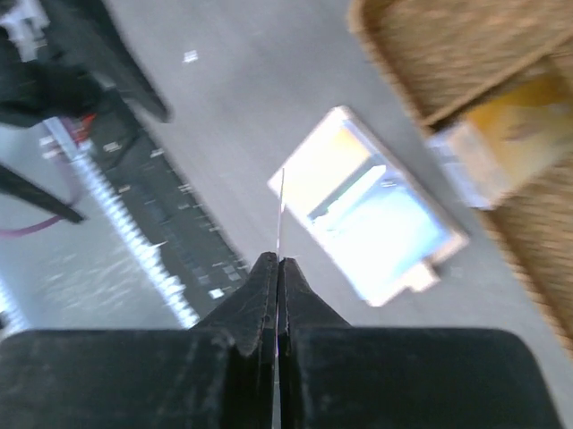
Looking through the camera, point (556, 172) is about 28 cm away.
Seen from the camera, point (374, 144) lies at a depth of 33 cm.
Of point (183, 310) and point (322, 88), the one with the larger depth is point (183, 310).
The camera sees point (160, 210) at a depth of 47 cm.
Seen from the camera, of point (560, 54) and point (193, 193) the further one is point (193, 193).
